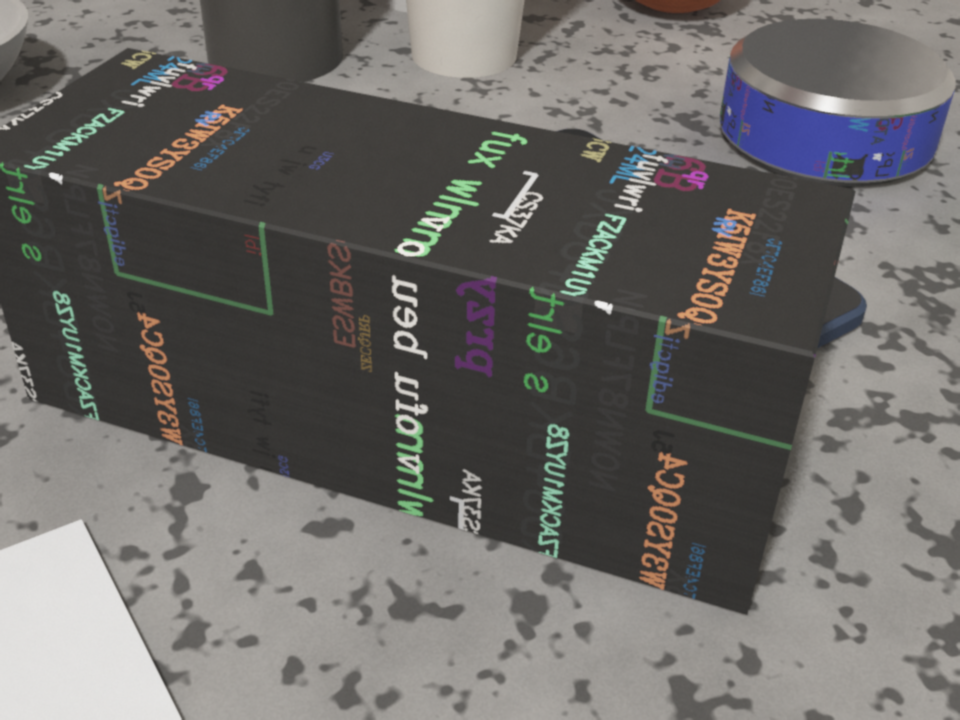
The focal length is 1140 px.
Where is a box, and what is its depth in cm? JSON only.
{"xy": [424, 308], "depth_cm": 24.7}
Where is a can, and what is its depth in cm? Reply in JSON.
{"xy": [835, 101], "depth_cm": 40.8}
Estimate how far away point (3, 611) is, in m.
0.260
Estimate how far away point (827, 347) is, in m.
0.350
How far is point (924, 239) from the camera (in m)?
0.400
